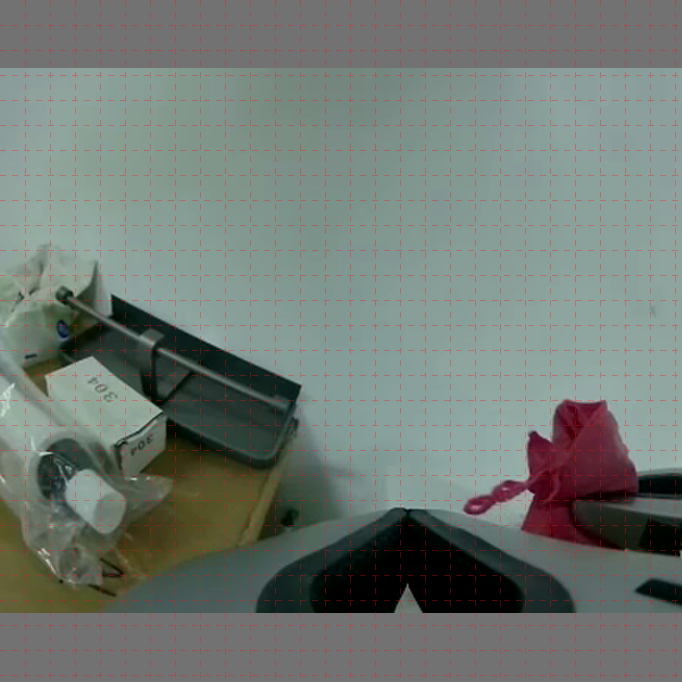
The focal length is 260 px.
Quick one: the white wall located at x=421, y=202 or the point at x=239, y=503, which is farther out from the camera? The white wall located at x=421, y=202.
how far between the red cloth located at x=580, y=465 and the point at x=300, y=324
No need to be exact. Roughly 0.29 m.
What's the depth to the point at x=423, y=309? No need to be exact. Roughly 0.29 m.
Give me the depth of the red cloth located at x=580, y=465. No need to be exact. Roughly 0.10 m.
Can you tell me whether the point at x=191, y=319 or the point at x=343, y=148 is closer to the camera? The point at x=343, y=148.
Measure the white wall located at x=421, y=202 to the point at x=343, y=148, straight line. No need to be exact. Roughly 0.10 m.
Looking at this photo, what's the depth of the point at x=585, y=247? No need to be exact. Roughly 0.23 m.
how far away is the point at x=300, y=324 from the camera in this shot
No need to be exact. Roughly 0.31 m.
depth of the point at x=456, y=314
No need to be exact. Roughly 0.28 m.
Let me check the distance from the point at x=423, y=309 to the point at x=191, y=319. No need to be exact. Roughly 0.28 m.
